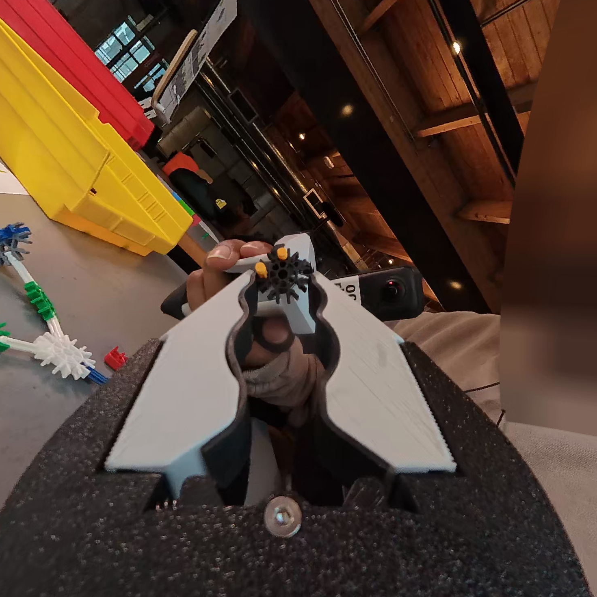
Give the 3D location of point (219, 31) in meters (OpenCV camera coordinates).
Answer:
(-0.275, -0.907, 1.145)

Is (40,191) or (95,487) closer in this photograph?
(95,487)

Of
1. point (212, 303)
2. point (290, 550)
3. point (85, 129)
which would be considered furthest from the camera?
point (85, 129)

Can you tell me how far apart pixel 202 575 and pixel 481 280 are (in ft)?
18.18

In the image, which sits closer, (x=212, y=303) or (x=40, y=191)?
(x=212, y=303)

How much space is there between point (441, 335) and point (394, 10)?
429.8cm

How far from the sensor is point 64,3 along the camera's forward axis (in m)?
4.59

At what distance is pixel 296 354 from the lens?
15.48 inches

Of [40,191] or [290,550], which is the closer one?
[290,550]

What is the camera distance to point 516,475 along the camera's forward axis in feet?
0.20

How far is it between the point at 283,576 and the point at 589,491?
0.851ft

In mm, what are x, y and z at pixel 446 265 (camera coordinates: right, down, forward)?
(2160, -453, 4908)

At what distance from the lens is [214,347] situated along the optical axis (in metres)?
0.09

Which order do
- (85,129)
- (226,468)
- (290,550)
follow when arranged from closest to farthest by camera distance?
(290,550)
(226,468)
(85,129)

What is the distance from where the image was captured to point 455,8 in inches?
97.35

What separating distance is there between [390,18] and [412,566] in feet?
15.24

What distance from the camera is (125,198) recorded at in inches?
21.86

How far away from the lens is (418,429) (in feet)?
0.23

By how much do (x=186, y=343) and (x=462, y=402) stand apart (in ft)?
0.24

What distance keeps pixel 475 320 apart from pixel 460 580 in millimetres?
398

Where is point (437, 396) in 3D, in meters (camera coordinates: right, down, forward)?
(0.033, 0.024, 0.079)

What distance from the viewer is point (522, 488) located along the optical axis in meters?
0.06

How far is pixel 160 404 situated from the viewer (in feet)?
0.24
